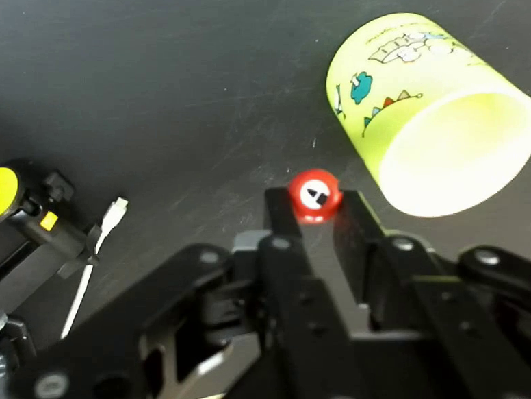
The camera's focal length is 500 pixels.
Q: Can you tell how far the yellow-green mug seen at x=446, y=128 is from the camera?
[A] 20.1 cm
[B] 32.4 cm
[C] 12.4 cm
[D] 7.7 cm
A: [B]
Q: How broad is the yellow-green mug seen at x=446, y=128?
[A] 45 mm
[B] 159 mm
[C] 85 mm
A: [C]
